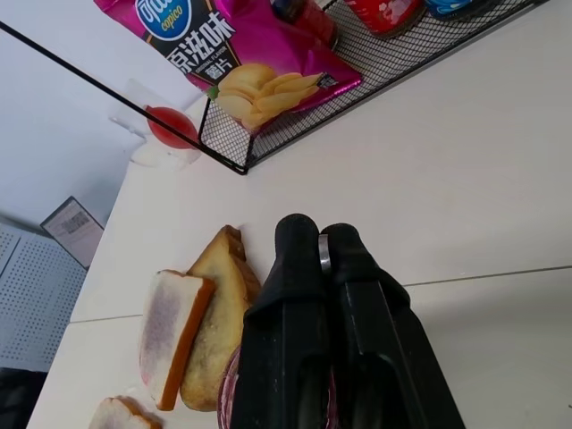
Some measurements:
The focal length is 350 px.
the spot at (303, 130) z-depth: 33.6 cm.
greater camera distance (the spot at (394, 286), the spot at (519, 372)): The spot at (519, 372).
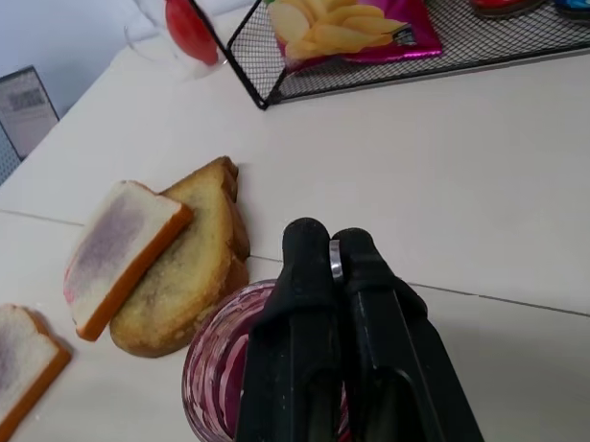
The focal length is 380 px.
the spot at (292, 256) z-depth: 8.4 cm.
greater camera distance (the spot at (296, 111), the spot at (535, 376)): The spot at (296, 111).
